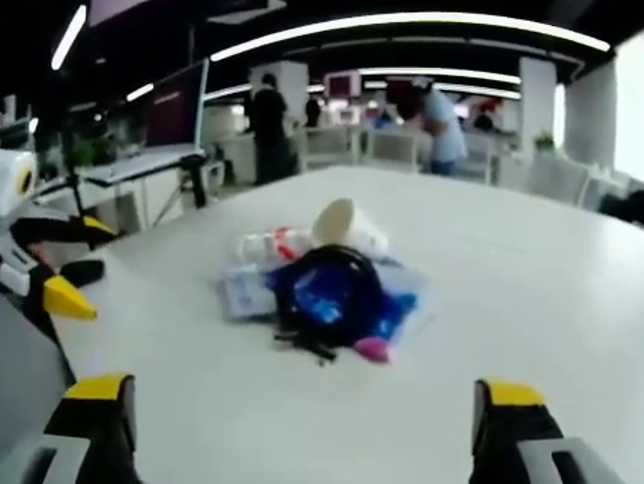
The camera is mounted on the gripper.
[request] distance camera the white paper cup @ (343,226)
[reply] 32.9 centimeters
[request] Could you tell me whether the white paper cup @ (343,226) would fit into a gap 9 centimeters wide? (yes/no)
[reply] yes
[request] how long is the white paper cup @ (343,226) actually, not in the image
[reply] 9.0 centimeters
